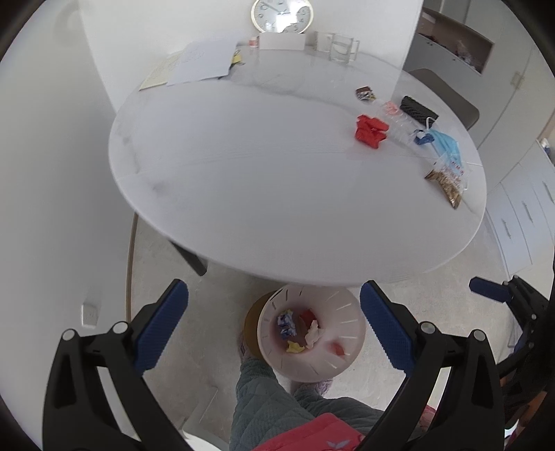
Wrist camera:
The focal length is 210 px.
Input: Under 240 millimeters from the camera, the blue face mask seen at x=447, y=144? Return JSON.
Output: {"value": false}
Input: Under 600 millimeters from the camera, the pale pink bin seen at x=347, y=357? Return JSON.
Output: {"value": true}
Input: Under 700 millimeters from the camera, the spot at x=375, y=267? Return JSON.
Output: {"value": true}
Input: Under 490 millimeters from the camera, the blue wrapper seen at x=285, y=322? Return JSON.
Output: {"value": false}
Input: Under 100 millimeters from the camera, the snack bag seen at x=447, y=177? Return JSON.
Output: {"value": false}
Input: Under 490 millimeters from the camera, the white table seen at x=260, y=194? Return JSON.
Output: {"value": true}
